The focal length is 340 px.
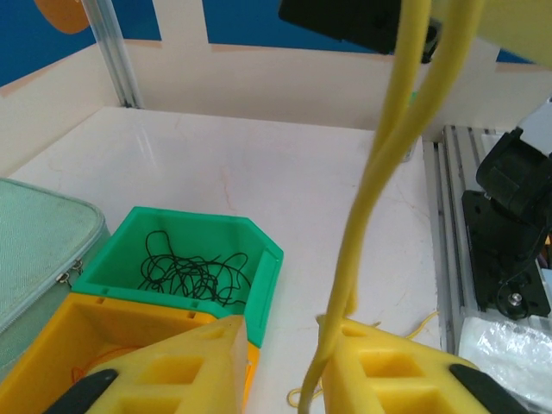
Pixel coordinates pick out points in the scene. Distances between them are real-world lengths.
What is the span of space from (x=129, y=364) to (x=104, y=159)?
633mm

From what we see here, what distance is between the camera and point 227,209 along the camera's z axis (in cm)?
50.7

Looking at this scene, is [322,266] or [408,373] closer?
[408,373]

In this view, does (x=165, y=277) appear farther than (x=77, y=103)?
No

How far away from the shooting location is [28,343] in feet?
1.004

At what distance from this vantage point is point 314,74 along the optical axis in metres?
0.679

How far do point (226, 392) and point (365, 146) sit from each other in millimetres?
598

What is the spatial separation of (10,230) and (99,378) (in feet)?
1.293

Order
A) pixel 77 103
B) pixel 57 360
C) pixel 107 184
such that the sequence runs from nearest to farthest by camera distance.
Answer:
pixel 57 360
pixel 107 184
pixel 77 103

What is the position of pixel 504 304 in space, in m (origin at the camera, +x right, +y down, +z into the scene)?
(0.248, 0.107, 0.366)

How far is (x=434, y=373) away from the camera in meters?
0.061

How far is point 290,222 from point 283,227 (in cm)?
1.4

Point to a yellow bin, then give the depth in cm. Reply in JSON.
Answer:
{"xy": [52, 336], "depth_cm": 28.4}

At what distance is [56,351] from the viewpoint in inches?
11.38

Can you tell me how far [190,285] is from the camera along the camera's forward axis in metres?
0.399

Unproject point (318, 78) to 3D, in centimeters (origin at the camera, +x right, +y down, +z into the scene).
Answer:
(8.5, -25.8, 68.0)

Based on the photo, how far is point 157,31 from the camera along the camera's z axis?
71.7cm

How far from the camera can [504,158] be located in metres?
0.348

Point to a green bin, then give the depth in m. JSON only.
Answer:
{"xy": [263, 259], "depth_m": 0.377}
